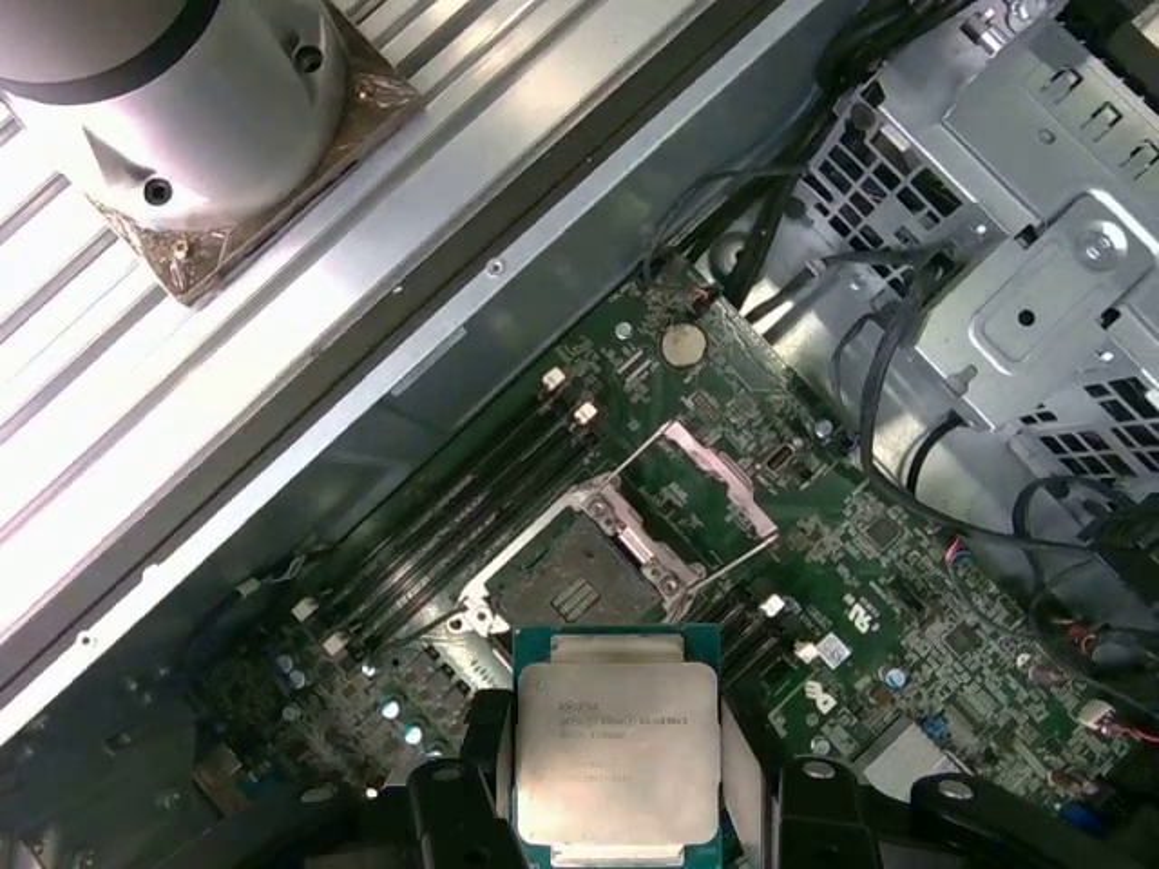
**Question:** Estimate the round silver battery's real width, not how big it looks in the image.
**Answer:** ~0.021 m.

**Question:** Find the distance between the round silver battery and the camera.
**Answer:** ~0.324 m.

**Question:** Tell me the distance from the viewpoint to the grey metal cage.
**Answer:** ~0.245 m.

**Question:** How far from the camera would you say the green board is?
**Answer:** ~0.321 m.

